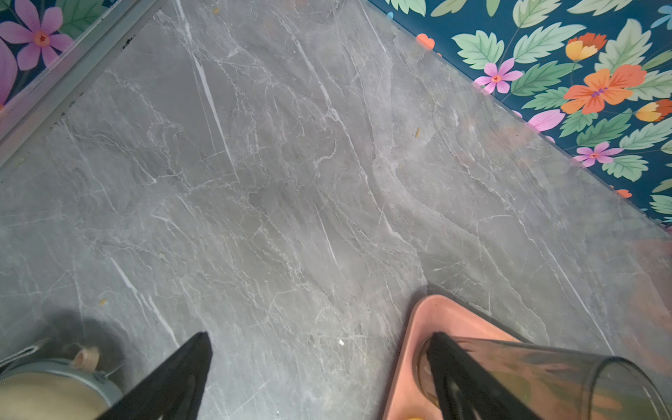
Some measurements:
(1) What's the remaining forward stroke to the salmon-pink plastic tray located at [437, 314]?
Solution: 121 mm
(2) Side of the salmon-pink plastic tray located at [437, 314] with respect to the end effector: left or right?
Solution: right
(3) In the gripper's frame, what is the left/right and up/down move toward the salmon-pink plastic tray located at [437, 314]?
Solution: right by 124 mm / down by 124 mm
